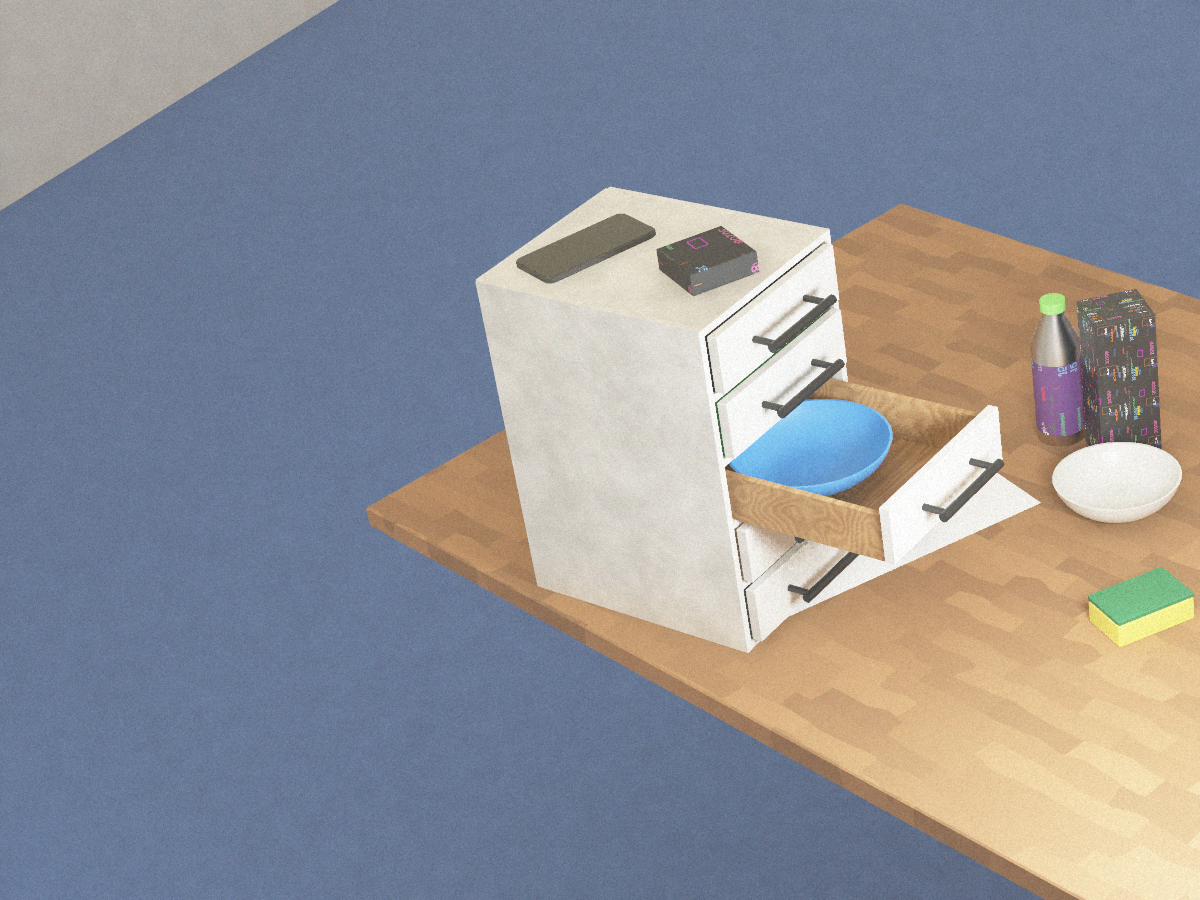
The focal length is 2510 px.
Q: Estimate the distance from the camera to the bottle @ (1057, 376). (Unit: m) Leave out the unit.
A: 3.02
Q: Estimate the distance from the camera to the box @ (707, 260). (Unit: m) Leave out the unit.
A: 2.68
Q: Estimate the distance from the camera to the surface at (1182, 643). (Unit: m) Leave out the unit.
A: 2.71
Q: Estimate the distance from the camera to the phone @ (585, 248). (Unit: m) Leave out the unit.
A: 2.79
